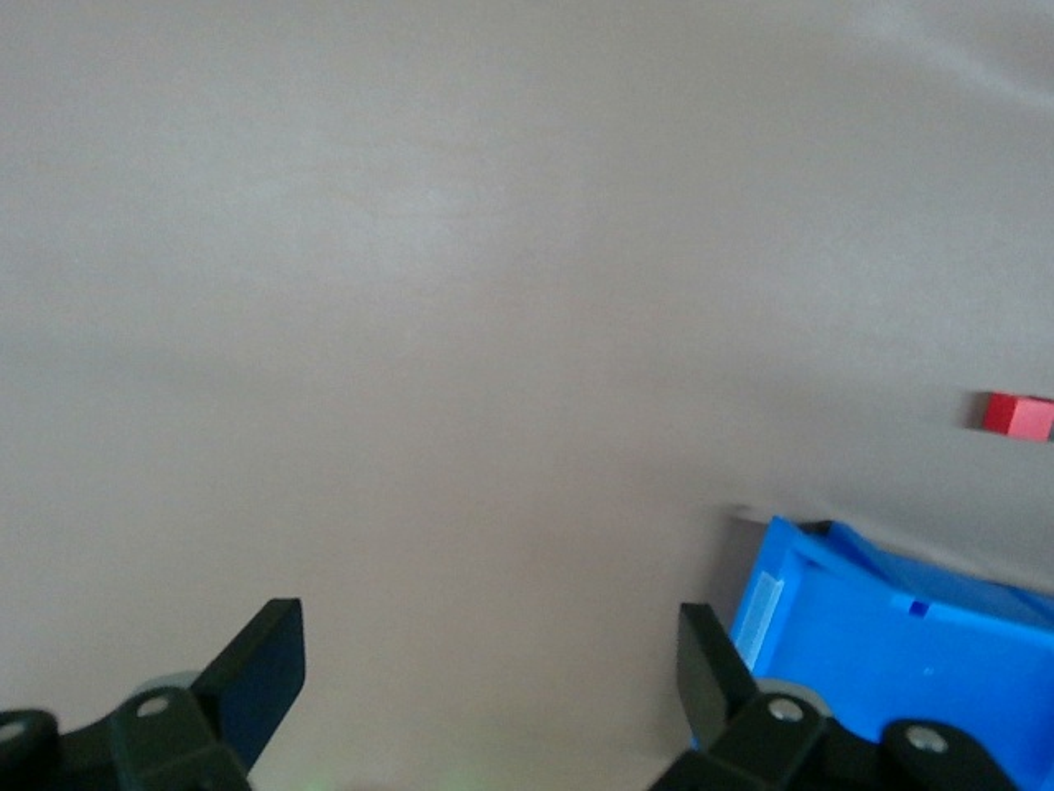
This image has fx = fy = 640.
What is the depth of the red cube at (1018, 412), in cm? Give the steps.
Actual size ≈ 3.5 cm
Endpoints: (1016, 437), (1021, 396)
Size in the image = sqrt((1021 - 1016)^2 + (437 - 396)^2) = 41 px
Distance = focal length * actual size / size in the image = 640 * 3.5 / 41 = 54.6 cm
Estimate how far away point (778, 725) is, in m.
0.100
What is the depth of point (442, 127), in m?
0.564
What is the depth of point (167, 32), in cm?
56.8
